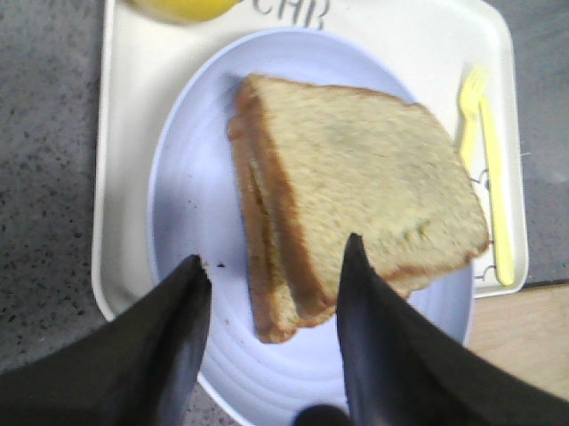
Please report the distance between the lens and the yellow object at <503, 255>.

0.396 meters

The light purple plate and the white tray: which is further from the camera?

the white tray

